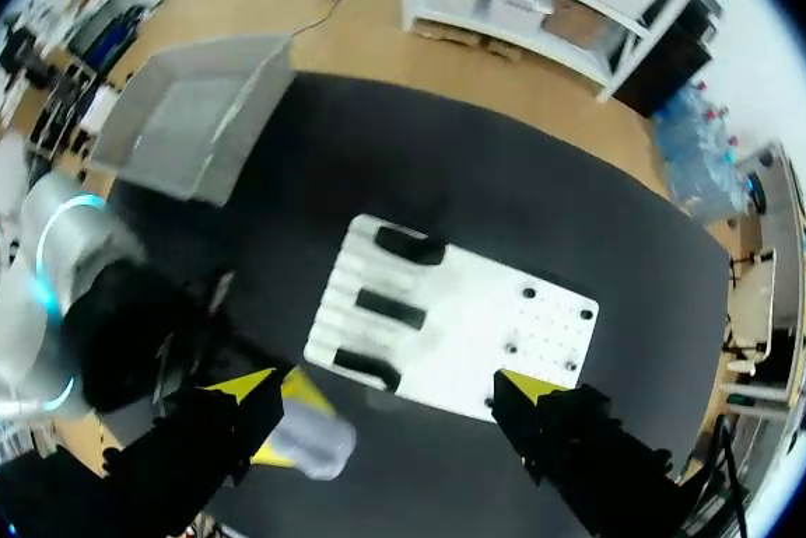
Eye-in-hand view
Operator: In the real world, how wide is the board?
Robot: 163 mm
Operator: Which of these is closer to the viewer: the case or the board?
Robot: the case
